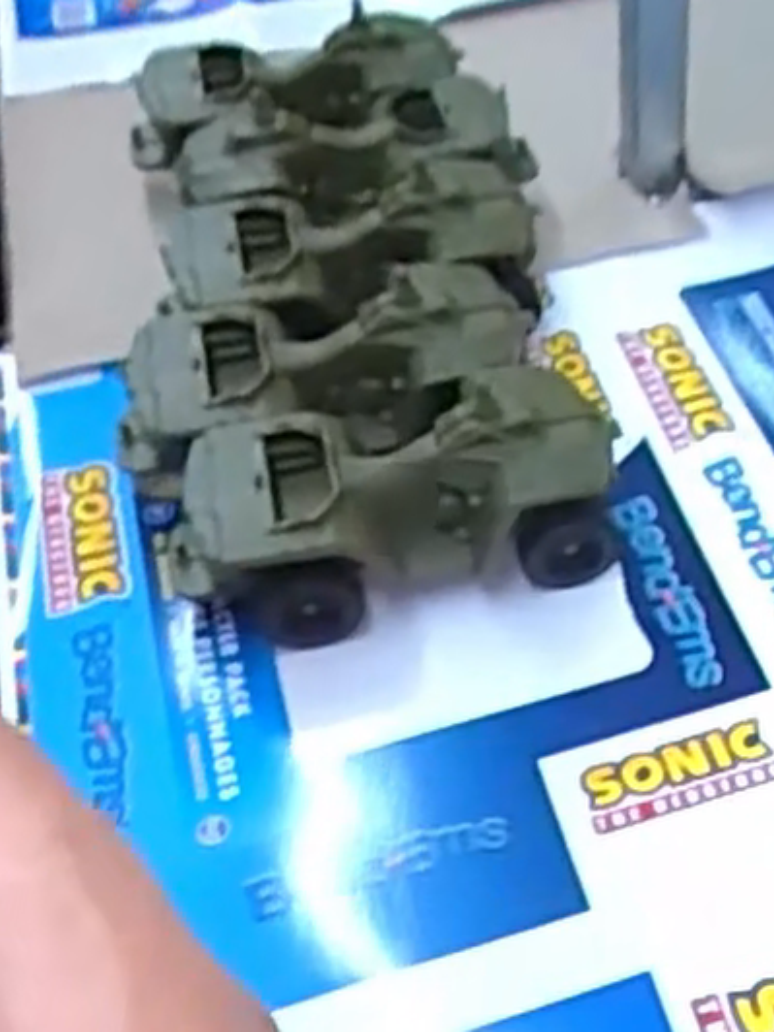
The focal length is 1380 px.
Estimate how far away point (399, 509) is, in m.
0.556
